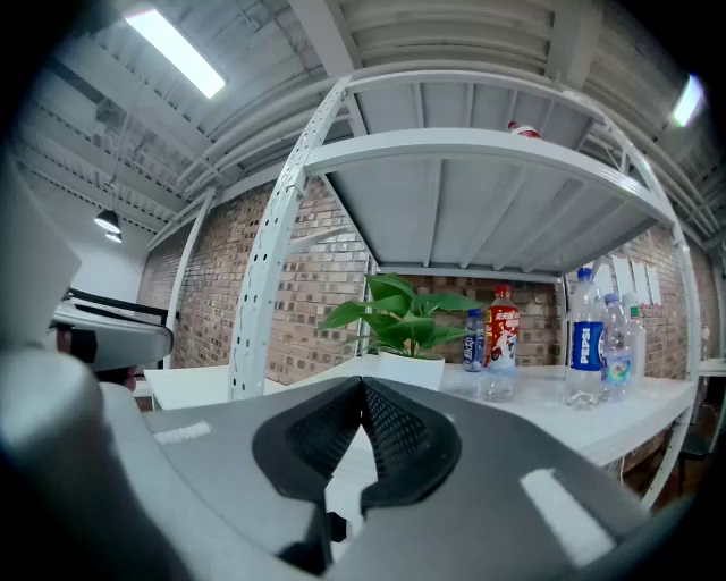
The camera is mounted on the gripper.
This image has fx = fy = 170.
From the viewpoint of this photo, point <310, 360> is 33 inches away.
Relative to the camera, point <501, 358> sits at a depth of 9 inches.
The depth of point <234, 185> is 64 inches.
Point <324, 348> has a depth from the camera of 33 inches.
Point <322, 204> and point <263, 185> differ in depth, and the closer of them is point <322, 204>.
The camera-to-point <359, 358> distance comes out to 27 inches.
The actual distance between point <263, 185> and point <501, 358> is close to 80 inches.
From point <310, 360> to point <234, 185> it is 90 inches.
